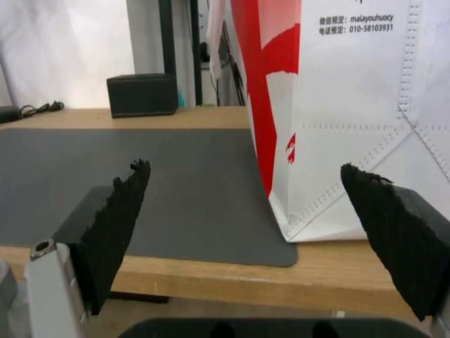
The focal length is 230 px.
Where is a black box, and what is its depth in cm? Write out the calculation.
Position in the image: (136, 94)
Edge pixels: (109, 97), (177, 92)
Apparent size = √((177 − 109)² + (97 − 92)²) = 68 px
Physical size ≈ 22.0 cm
Distance from the camera = focal length × physical size ÷ apparent size = 230 × 22.0 ÷ 68 = 74.4 cm
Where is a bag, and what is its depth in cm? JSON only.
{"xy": [347, 76], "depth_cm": 22.4}
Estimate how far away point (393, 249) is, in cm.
9.2
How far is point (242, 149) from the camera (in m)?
0.54
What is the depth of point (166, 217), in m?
0.34
